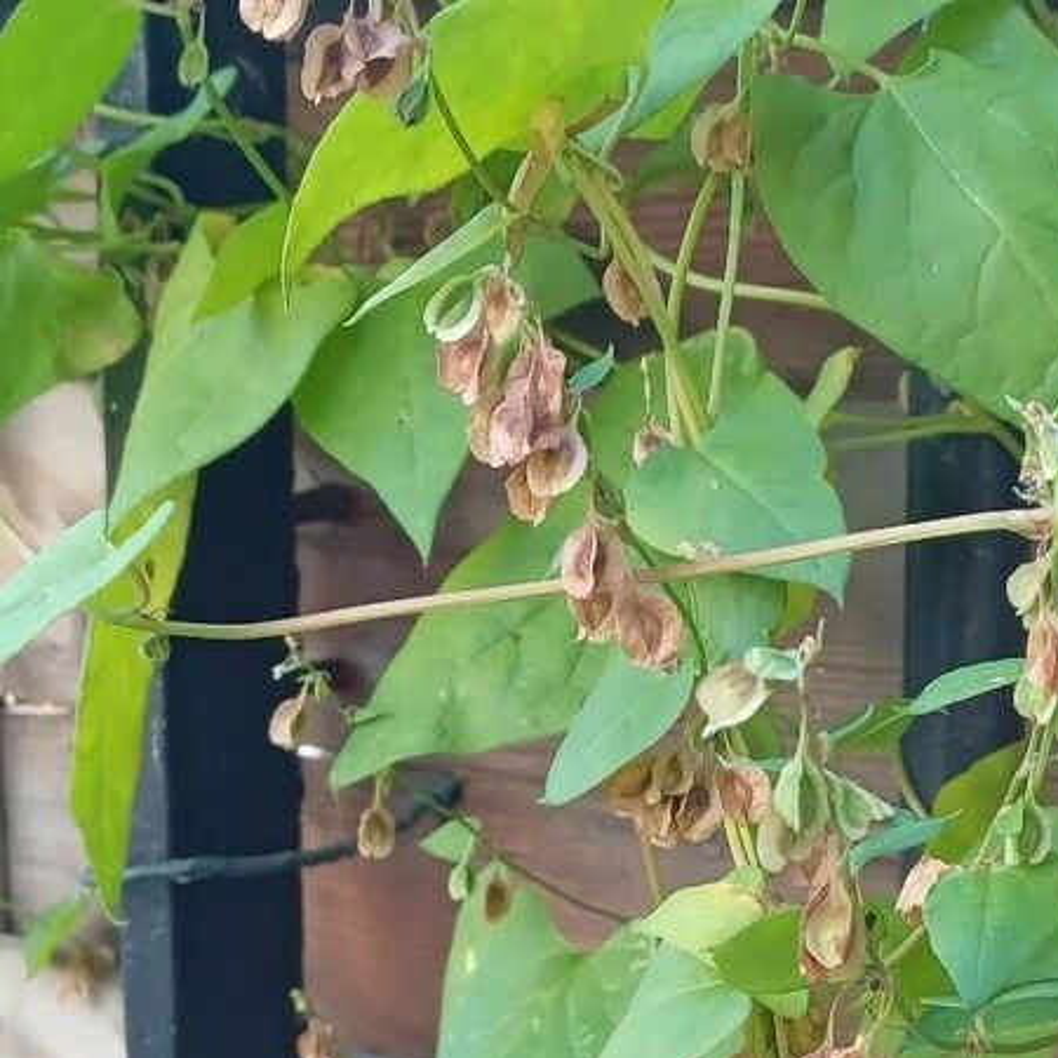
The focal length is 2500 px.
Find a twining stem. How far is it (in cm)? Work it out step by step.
Position in the image: (650, 574)
Opposite edges: (121, 624), (1045, 518)
Apparent size = √((1045 − 121)² + (624 − 518)²) = 930 px
True size ≈ 9.5 cm
Depth = focal length × true size ÷ apparent size = 2500 × 9.5 ÷ 930 = 25.5 cm
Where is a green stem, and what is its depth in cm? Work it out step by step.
Position in the image: (727, 290)
Opposite edges: (711, 417), (741, 172)
Apparent size = √((741 − 711)² + (417 − 172)²) = 247 px
True size ≈ 2.9 cm
Depth = focal length × true size ÷ apparent size = 2500 × 2.9 ÷ 247 = 29.4 cm
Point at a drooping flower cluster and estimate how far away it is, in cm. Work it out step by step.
Position in the image: (509, 389)
Opposite edges: (464, 280), (551, 506)
Apparent size = √((551 − 464)² + (506 − 280)²) = 242 px
True size ≈ 2.4 cm
Depth = focal length × true size ÷ apparent size = 2500 × 2.4 ÷ 242 = 24.8 cm
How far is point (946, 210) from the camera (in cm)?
28.0
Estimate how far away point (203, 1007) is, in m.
0.424
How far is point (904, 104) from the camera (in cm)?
28.6
